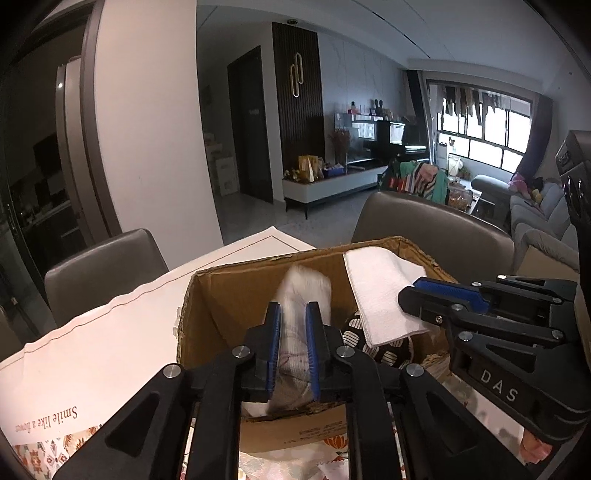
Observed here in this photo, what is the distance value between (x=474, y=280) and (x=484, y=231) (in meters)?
0.09

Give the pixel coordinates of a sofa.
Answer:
(536, 217)

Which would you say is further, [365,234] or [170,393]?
[365,234]

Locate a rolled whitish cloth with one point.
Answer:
(301, 295)

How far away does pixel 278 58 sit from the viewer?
177.2 cm

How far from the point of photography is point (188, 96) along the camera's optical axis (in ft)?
3.04

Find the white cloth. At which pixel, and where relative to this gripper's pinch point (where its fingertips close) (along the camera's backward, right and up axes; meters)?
(377, 288), offset (-0.019, 0.059, 0.009)

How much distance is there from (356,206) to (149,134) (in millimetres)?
2353

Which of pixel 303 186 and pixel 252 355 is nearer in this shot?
pixel 252 355

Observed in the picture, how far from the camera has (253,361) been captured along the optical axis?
7.3 centimetres

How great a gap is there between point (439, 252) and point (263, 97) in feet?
8.70

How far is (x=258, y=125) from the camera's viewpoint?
2.54m

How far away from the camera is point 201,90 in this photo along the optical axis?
9.662 feet

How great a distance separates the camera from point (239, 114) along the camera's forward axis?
2.78 m

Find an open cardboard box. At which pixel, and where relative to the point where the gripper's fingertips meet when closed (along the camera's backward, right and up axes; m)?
(236,280), offset (-0.087, -0.055, 0.006)

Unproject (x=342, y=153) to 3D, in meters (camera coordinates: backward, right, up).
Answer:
(-2.590, 0.623, 1.219)

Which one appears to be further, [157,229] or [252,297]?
[157,229]

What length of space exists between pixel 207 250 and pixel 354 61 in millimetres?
3236

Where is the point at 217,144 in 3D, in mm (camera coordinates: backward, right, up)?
(-3227, -1206, 1721)

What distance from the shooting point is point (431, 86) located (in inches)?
120.92

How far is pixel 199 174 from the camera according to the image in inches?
46.41
